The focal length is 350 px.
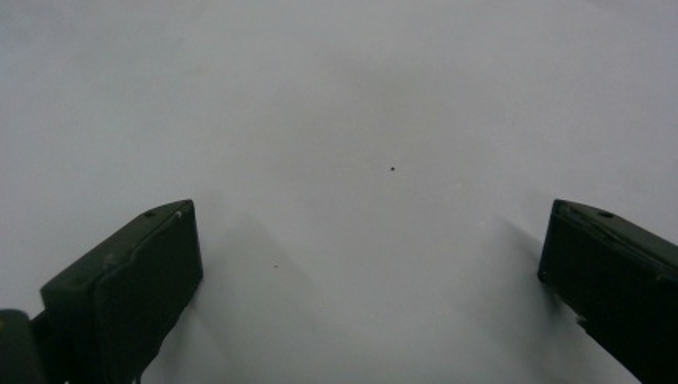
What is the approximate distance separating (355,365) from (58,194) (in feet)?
0.34

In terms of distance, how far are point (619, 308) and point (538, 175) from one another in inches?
2.09

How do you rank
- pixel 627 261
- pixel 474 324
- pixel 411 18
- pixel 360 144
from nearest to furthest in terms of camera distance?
pixel 627 261, pixel 474 324, pixel 360 144, pixel 411 18

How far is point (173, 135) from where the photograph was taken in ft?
0.38

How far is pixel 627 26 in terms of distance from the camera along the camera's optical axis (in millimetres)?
137

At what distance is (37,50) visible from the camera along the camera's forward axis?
0.14m

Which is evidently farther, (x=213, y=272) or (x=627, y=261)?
(x=213, y=272)

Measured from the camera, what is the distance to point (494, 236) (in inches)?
3.96

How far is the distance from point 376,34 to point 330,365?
0.12 meters

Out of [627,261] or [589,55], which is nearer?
[627,261]

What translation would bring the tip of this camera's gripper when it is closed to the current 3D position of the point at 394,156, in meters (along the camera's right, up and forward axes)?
(0.009, 0.018, 0.000)

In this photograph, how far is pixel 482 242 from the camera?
0.10 metres

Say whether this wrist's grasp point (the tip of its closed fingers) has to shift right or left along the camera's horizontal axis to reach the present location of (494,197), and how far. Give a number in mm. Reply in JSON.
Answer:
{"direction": "right", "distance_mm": 39}

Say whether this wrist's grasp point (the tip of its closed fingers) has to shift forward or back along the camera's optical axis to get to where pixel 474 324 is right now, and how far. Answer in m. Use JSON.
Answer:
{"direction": "back", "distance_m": 0.022}

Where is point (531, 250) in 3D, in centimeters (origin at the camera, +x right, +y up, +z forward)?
(5.5, -1.7, 9.9)

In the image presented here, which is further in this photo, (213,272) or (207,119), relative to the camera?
(207,119)

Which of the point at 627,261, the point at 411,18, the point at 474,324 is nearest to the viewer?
the point at 627,261

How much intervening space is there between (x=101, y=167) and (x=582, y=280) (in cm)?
13.7

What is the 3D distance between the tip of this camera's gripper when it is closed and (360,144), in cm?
2.2

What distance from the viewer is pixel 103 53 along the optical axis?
13.5 centimetres

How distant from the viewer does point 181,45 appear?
0.14 metres

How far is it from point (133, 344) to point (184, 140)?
72mm

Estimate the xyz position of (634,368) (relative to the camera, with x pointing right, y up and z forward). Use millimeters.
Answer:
(54, -32, 63)

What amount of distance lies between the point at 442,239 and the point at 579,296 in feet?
0.12

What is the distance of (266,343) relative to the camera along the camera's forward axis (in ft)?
0.29

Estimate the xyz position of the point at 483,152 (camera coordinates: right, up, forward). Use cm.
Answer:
(4.7, 1.3, 11.3)

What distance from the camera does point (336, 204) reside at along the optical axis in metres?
0.10
